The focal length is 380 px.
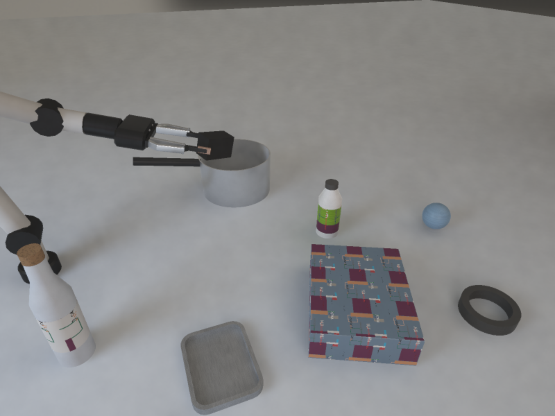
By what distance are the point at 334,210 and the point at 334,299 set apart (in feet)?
0.847

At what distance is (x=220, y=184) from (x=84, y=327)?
1.585 ft

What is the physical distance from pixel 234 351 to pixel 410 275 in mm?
410

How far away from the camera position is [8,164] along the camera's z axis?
1.234 metres

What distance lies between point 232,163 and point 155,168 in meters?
0.259

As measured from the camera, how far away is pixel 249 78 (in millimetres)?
2102

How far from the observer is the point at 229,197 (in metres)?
1.015

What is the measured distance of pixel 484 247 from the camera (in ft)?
2.949

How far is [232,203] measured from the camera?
1025 mm

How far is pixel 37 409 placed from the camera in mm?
575

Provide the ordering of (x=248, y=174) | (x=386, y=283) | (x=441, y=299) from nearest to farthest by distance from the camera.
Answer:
1. (x=386, y=283)
2. (x=441, y=299)
3. (x=248, y=174)

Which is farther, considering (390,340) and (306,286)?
(306,286)

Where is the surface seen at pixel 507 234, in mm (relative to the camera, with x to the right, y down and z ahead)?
(573, 65, 942)

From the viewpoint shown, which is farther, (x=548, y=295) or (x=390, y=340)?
(x=548, y=295)

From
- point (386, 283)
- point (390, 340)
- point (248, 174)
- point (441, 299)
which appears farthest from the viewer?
point (248, 174)

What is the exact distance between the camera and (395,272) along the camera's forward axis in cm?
73.2

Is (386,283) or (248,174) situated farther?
(248,174)

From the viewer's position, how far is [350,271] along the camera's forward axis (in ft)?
2.405

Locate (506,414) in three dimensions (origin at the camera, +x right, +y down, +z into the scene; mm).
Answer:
(347, 313, 572)

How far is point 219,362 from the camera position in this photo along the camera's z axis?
25.13 inches

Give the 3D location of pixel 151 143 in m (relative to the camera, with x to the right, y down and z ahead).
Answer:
(-0.246, -0.126, 0.739)

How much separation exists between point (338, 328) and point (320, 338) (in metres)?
0.034

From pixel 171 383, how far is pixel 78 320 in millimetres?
180
